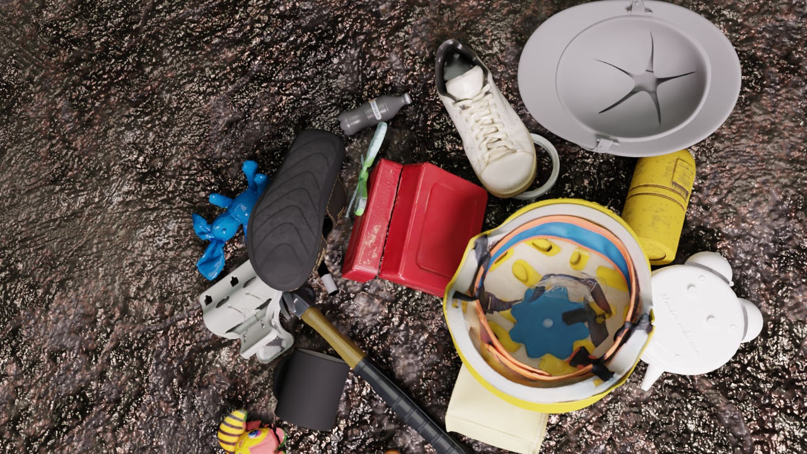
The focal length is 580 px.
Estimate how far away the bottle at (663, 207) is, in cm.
71.3
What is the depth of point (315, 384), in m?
0.732
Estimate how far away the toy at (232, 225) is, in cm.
85.1
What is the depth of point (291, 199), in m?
0.771
